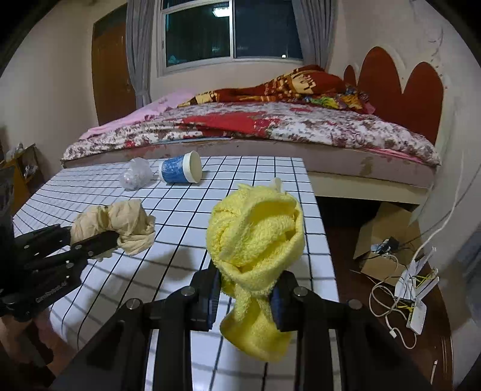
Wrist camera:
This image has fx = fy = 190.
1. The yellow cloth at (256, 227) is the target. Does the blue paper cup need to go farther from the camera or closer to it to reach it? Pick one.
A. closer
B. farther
A
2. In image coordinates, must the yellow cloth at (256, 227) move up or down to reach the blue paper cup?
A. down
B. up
B
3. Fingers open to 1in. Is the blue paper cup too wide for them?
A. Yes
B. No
A
